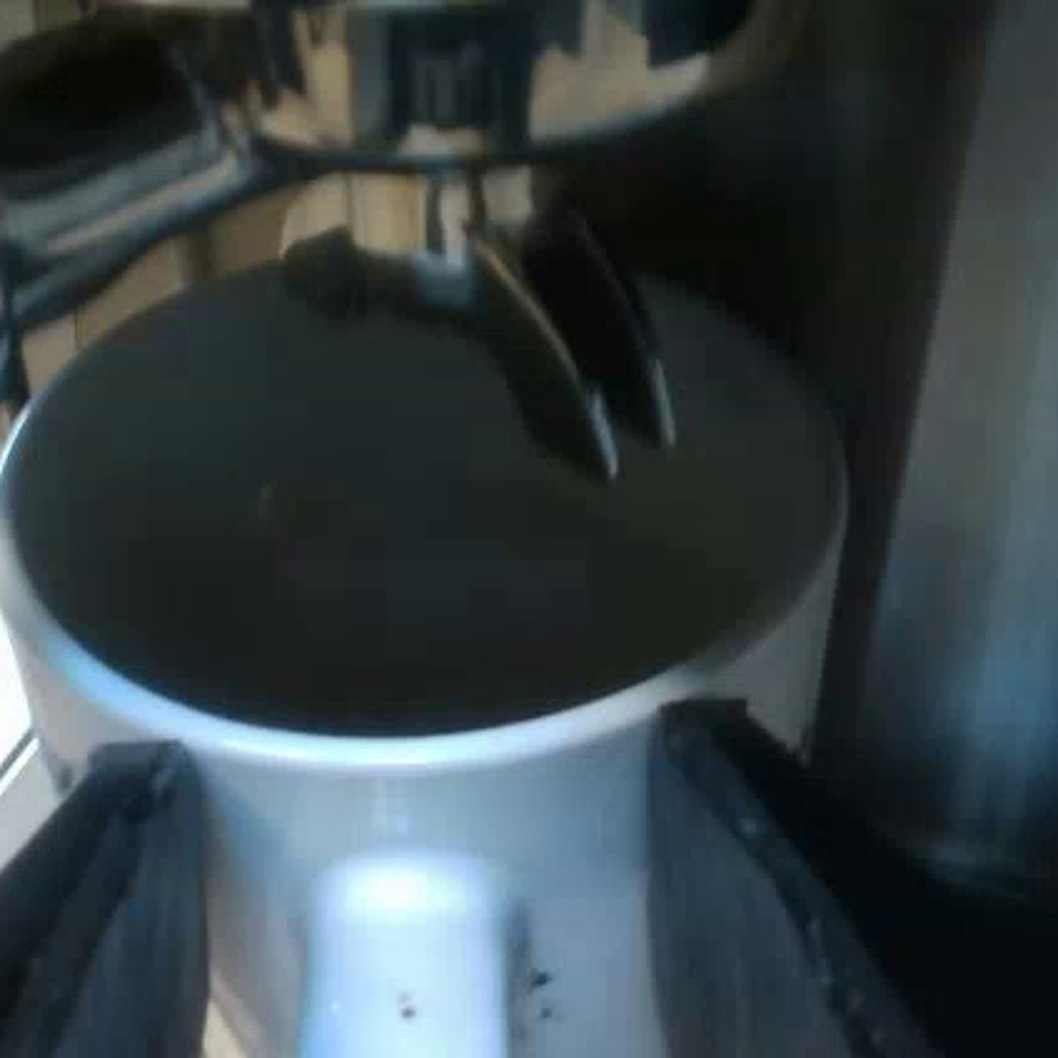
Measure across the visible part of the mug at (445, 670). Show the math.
Real size ≈ 7.4 cm
Edges: (19, 651), (815, 687)
Size in the image = √((815 - 19)² + (687 - 651)²) = 797 px
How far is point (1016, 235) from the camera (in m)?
0.154
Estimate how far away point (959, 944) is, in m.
0.084
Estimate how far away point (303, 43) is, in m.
0.098
